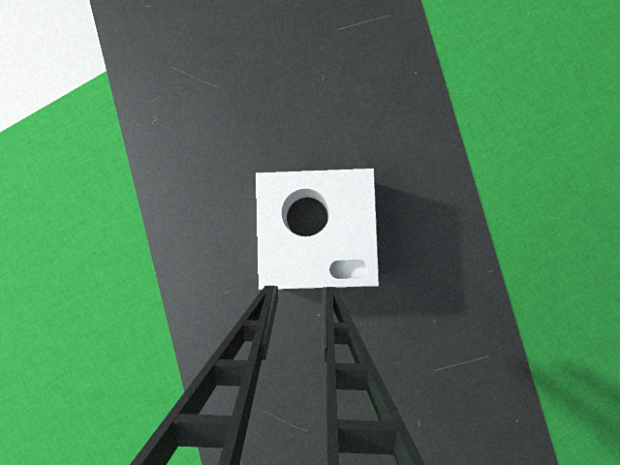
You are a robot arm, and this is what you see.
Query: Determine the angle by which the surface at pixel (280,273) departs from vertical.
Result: 90 deg.
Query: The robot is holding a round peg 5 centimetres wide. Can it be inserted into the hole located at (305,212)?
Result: Nope.
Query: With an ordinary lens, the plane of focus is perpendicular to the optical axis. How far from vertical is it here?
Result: 87 deg.
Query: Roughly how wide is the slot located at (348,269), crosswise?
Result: 1 centimetre.
